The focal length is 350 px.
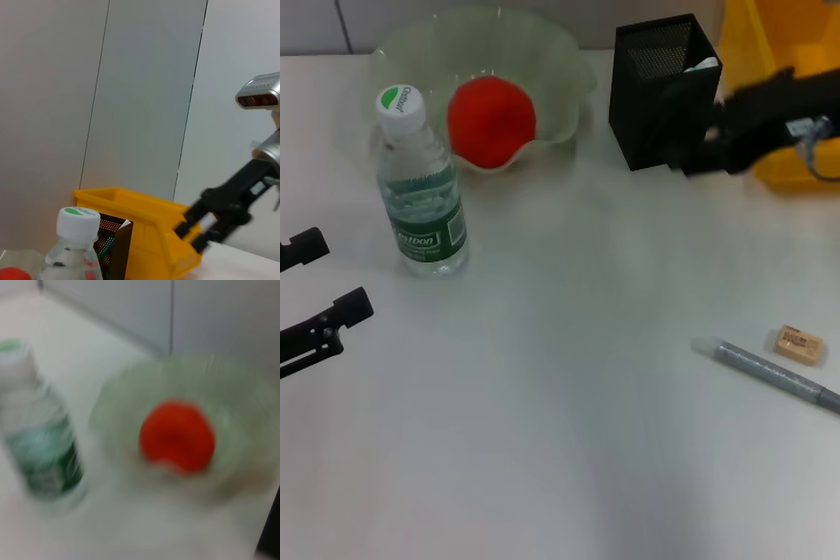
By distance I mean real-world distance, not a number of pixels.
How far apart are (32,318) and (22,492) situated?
0.421 m

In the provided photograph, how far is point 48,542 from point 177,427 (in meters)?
0.163

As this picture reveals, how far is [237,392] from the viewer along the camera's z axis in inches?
16.96

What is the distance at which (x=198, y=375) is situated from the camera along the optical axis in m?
0.454

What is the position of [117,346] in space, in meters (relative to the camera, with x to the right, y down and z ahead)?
(-0.038, -0.126, 0.607)

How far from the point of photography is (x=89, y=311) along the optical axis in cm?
67.9

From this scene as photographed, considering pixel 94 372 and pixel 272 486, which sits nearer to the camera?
pixel 272 486

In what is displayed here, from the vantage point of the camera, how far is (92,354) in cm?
58.9

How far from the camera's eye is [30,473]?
308 mm

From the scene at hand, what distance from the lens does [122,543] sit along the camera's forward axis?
13.10 inches

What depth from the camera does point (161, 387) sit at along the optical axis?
1.513 feet

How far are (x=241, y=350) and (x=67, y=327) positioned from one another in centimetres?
35.5

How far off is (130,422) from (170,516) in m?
0.129

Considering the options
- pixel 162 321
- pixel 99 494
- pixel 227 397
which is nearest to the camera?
pixel 99 494

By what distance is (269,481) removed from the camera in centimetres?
38.1

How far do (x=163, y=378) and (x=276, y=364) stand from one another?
5.43 inches

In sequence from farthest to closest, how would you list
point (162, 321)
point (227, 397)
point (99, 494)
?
point (162, 321) > point (227, 397) > point (99, 494)

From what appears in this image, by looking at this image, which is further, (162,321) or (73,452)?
(162,321)

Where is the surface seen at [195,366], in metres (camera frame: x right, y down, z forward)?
(0.072, -0.069, 0.453)

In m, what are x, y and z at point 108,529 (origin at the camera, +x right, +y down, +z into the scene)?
(-0.031, 0.107, 0.345)

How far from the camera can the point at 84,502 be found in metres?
0.369

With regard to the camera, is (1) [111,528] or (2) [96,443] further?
(2) [96,443]

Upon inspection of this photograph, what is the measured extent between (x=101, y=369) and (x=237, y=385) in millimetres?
221
